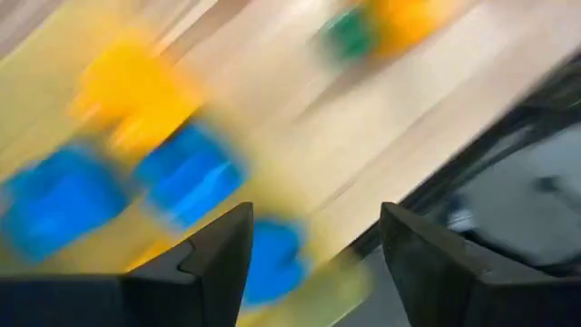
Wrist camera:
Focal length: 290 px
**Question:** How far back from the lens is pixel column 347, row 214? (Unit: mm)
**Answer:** 276 millimeters, roughly.

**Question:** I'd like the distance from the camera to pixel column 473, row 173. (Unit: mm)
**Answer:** Its depth is about 274 millimeters.

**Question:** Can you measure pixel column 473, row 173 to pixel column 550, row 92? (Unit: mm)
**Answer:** It comes to 92 millimeters.

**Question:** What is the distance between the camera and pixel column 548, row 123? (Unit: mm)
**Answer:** The camera is 242 millimeters from pixel column 548, row 123.

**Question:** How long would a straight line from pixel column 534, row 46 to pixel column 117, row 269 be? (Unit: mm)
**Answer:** Straight line: 418 millimeters.

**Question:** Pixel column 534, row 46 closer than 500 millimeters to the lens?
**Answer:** yes

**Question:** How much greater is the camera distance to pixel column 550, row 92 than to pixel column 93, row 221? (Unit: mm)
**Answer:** Estimated 43 millimeters.

